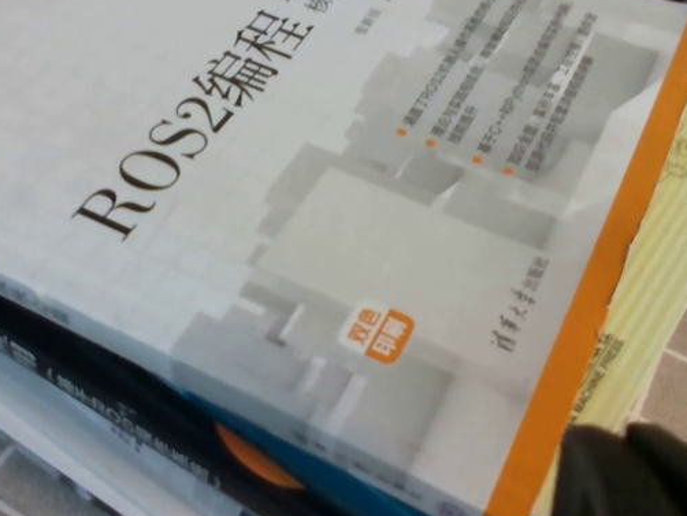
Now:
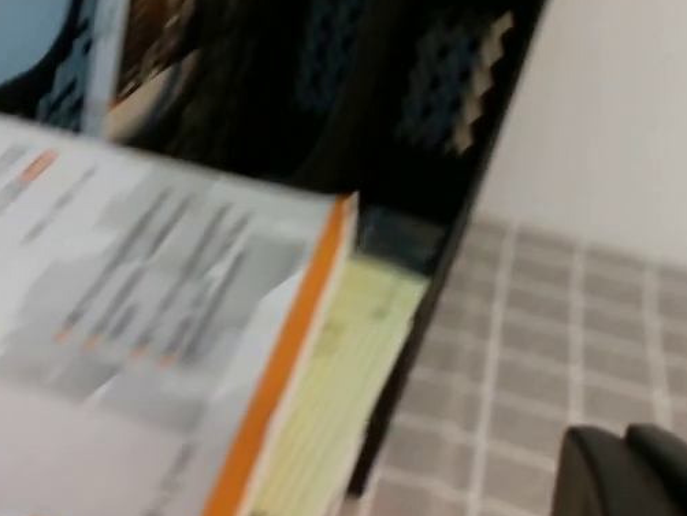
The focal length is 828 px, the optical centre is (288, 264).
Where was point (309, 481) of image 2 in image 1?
[658, 311]
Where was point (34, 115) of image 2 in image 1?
out of view
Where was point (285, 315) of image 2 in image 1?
[640, 131]
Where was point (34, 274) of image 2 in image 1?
[371, 67]
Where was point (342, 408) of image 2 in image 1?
out of view
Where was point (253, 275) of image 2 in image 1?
[602, 84]
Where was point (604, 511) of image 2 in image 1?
on the gripper
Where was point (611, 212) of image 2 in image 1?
out of view
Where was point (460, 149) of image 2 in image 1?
out of view
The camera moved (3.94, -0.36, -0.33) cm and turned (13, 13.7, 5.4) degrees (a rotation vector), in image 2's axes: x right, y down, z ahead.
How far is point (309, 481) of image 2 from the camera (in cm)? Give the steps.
In image 1: (658, 311)
Lens distortion: small
With the camera's turn undone = (658, 311) rotated by (-13, -13.7, -5.4) degrees = (459, 470)
Shift in x = 459 − 309 = 150 px
Pixels from centre = 459 − 288 = 171 px
Depth = (focal length × move right − pixels from centre × move ahead) / shift = (828 × 3.94 − 171 × (-0.33)) / 150 = (3262.32 − (-56.43)) / 150 = 3318.75 / 150 = 22.1 cm
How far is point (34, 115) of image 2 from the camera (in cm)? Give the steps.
In image 1: out of view, so can't triangulate
Depth ≈ 46.5 cm
